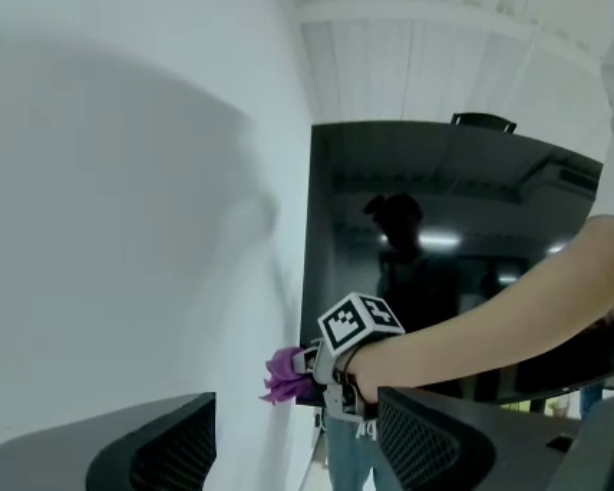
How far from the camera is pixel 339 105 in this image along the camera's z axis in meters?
1.711

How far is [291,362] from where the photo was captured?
1.089 feet

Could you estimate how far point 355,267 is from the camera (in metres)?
0.436

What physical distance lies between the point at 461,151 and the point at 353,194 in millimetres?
319

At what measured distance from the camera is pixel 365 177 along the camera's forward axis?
50.9 centimetres

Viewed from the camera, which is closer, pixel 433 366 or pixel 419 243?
pixel 433 366

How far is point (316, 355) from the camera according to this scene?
0.295 m

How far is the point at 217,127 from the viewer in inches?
14.72

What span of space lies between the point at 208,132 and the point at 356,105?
1765mm

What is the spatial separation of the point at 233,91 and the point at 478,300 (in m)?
0.670

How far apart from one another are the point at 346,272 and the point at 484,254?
30.3 centimetres

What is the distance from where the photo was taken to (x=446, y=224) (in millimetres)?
430

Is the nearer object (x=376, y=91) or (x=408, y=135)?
(x=408, y=135)

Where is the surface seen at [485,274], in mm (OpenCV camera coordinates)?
(373, 47, 378)

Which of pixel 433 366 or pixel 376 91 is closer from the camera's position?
pixel 433 366

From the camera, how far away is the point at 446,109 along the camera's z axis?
1580 millimetres

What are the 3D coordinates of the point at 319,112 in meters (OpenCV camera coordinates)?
(0.106, -1.149, 1.782)
